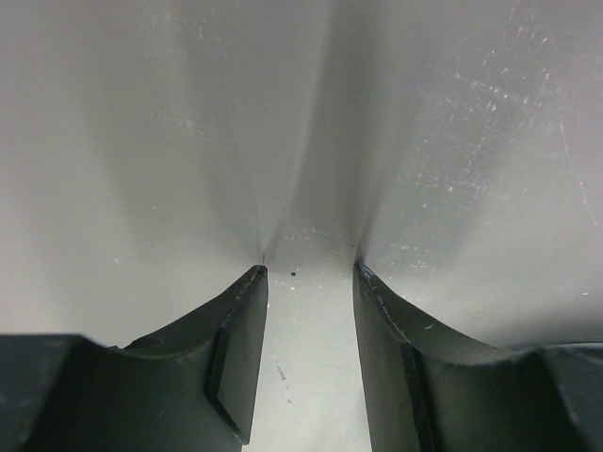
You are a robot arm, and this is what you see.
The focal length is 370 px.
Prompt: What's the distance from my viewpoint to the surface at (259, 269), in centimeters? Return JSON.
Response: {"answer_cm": 14.0}

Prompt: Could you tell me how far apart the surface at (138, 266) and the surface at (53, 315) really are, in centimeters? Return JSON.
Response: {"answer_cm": 7.8}

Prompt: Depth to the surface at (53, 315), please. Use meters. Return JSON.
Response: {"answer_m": 0.198}

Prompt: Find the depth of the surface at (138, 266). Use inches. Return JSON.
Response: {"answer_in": 6.4}

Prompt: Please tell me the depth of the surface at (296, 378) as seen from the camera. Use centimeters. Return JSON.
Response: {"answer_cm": 21.2}

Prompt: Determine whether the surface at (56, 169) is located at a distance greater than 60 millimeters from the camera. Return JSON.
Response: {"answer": true}

